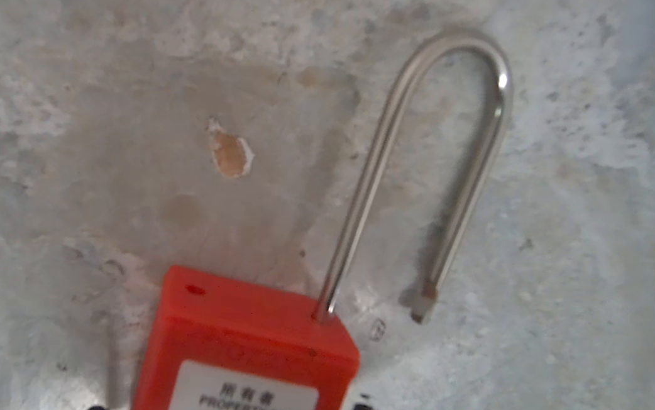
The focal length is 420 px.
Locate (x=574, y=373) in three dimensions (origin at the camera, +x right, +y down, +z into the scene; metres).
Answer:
(0.061, 0.040, 0.131)

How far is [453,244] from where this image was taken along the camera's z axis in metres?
0.109

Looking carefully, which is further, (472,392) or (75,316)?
(472,392)

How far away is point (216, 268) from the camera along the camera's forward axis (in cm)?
9.2

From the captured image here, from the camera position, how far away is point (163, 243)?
8.7cm

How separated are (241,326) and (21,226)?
0.164 ft

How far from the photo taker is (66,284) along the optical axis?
0.271ft

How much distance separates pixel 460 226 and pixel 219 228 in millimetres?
55

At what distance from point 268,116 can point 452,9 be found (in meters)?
0.041

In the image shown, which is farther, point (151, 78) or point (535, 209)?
point (535, 209)

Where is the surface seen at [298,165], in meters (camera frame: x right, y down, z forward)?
(-0.007, -0.008, 0.091)

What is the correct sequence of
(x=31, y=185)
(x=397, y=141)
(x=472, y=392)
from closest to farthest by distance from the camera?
(x=31, y=185) → (x=397, y=141) → (x=472, y=392)

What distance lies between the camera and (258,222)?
9.2 centimetres

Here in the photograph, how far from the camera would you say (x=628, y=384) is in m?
0.137

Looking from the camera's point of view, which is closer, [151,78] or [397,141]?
[151,78]

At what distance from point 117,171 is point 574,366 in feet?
0.406

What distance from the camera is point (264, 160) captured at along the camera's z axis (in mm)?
89

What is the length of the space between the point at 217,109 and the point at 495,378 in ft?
0.315

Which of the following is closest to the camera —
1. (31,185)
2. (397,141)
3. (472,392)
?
(31,185)

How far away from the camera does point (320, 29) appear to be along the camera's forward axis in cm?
8.5

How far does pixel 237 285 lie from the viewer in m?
0.092

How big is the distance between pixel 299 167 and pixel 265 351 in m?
0.036

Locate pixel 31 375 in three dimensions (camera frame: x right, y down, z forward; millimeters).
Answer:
(-68, 37, 86)
